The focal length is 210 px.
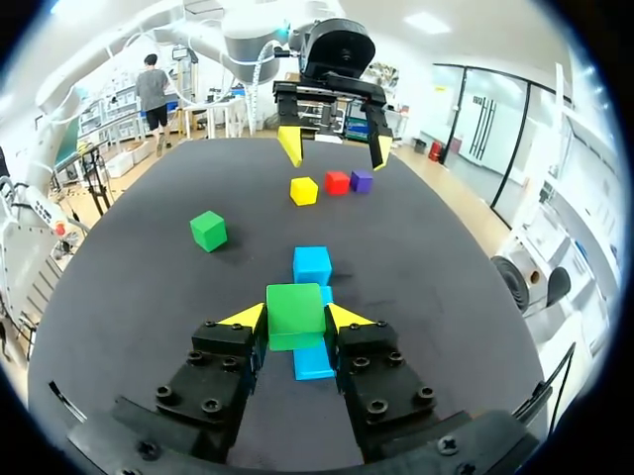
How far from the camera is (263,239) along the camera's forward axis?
9.60 inches

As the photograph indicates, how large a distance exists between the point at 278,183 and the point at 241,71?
23.5cm

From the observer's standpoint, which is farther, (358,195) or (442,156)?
(442,156)

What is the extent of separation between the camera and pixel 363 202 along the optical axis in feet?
1.113

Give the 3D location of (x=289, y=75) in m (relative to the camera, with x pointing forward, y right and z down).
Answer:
(3.142, -0.259, -2.900)

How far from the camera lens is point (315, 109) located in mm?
3234

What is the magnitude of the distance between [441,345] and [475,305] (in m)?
0.090

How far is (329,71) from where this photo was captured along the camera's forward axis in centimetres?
18.8

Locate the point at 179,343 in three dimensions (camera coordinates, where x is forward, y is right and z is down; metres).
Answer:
(0.133, -0.103, 0.095)

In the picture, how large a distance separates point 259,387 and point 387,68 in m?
5.056

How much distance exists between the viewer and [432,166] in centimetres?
327.1

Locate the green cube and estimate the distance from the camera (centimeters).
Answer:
(295, 310), 9.7 centimeters

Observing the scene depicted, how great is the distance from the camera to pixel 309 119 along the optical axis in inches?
130.89

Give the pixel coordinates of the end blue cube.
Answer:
[314, 363]

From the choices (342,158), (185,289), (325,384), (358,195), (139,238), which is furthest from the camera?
(342,158)

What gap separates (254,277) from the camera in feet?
0.657

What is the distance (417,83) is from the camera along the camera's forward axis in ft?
10.890

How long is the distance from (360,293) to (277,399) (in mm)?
127

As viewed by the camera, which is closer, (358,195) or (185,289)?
(185,289)
